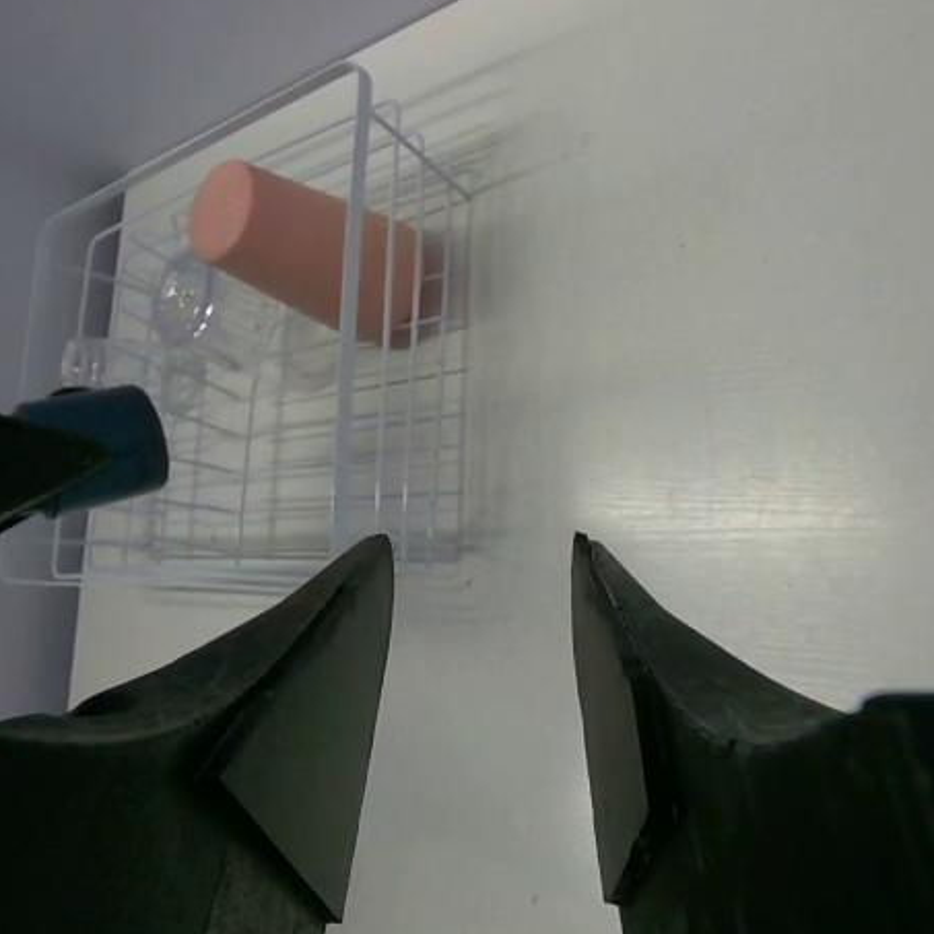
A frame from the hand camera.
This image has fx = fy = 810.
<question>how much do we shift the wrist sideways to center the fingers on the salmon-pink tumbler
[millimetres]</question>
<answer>130 mm to the left</answer>
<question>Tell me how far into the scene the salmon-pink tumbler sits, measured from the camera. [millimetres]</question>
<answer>450 mm</answer>
